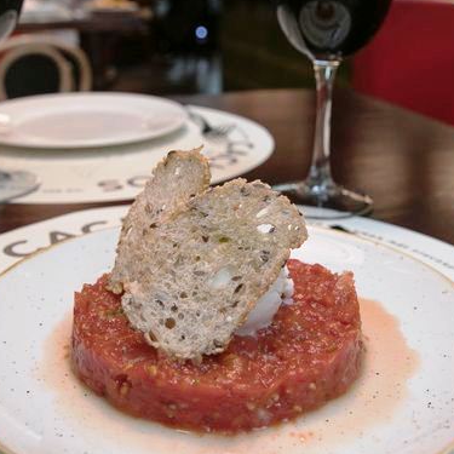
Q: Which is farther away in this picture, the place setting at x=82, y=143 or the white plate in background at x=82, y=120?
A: the white plate in background
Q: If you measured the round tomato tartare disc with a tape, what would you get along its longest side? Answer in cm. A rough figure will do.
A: about 13 cm
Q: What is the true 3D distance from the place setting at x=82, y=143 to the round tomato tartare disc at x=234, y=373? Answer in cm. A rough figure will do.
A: about 44 cm
